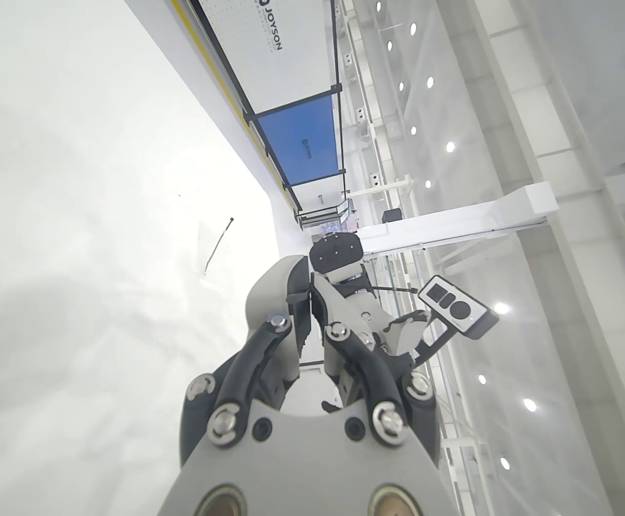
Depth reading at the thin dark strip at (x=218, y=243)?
about 0.344 meters
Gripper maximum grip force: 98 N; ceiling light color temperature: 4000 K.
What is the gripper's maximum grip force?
The gripper's maximum grip force is 98 N.
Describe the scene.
A wrist camera looks past a grey and black robotic gripper in a bright, mostly white indoor space. A plain white surface fills the left side, with a thin dark item lying on it. White and blue panels stand near the top, and rows of round lights run along the right.
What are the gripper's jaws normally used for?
They are normally used for grasping and holding objects.
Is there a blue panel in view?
Yes, there is a blue panel near the top of the photo.
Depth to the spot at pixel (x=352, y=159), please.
about 4.843 meters
